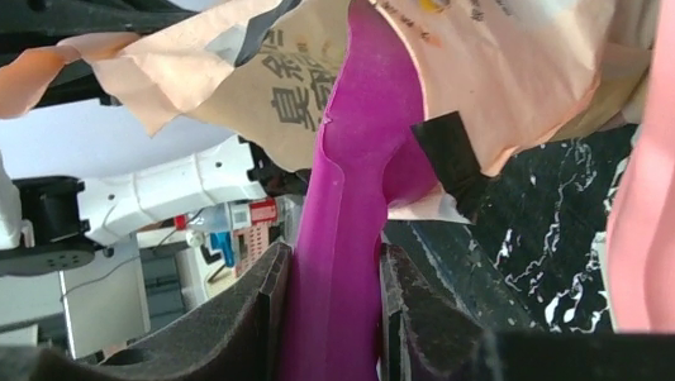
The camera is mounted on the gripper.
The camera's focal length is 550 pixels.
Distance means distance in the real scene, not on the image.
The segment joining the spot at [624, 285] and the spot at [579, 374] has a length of twenty centimetres.
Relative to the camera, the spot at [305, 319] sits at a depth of twelve centimetres.
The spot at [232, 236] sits one hundred sixteen centimetres from the camera.
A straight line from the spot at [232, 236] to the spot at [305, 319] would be one hundred seven centimetres long.
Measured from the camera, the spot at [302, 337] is eleven centimetres away.
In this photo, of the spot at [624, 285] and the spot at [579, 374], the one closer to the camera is the spot at [579, 374].
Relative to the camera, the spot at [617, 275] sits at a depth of twenty-one centimetres.
